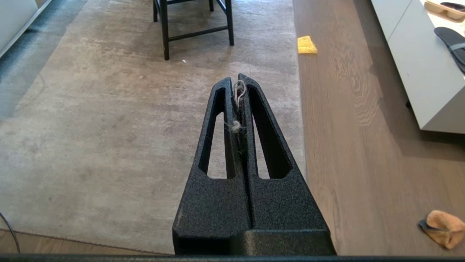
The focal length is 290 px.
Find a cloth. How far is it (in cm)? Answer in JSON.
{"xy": [444, 228], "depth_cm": 105.1}
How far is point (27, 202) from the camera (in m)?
1.193
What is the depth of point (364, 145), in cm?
132.4
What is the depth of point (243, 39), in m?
1.797
